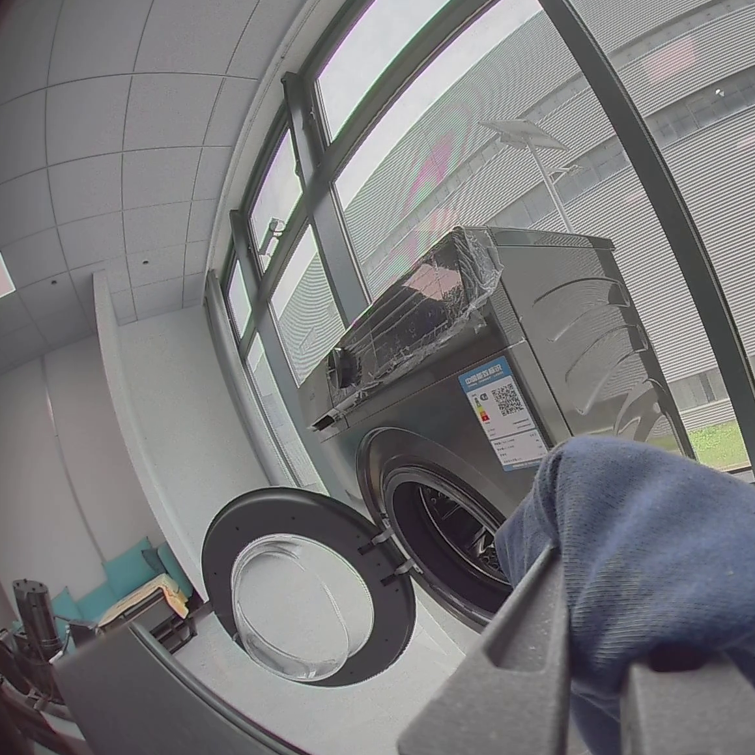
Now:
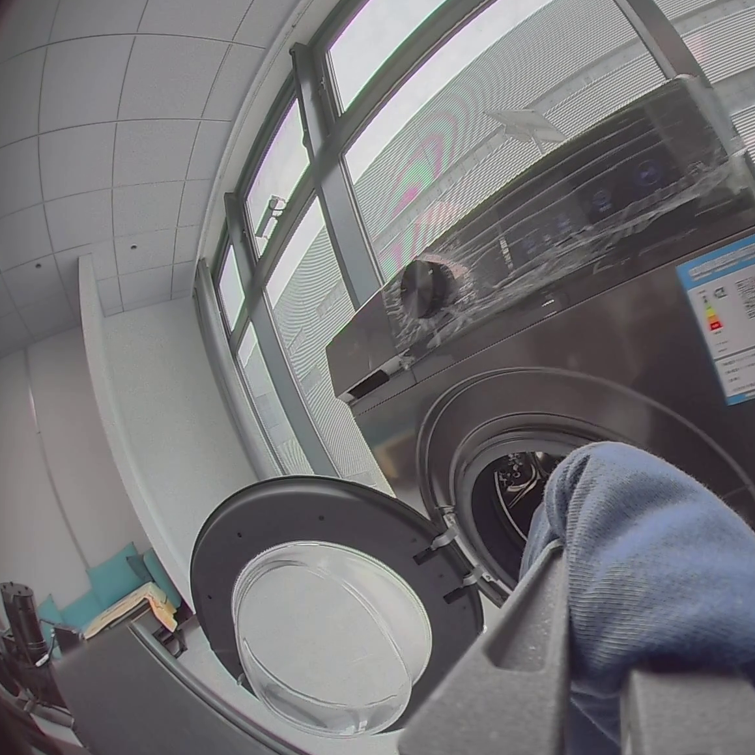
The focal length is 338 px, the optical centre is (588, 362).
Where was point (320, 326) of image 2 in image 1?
[318, 338]
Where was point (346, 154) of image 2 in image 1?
[336, 182]
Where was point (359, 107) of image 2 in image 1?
[346, 136]
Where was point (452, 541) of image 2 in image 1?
[389, 538]
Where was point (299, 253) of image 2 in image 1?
[299, 270]
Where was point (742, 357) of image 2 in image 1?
[505, 441]
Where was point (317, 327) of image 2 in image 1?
[316, 339]
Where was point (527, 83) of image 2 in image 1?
[485, 120]
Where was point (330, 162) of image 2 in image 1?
[321, 190]
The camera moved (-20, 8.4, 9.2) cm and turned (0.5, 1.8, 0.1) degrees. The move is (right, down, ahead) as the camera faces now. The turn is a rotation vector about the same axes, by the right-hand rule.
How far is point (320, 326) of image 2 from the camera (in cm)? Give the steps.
In image 1: (318, 338)
Lens distortion: too large to triangulate
Depth ≈ 163.9 cm
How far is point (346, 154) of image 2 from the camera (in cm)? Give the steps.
In image 1: (336, 182)
Lens distortion: too large to triangulate
Depth ≈ 130.8 cm
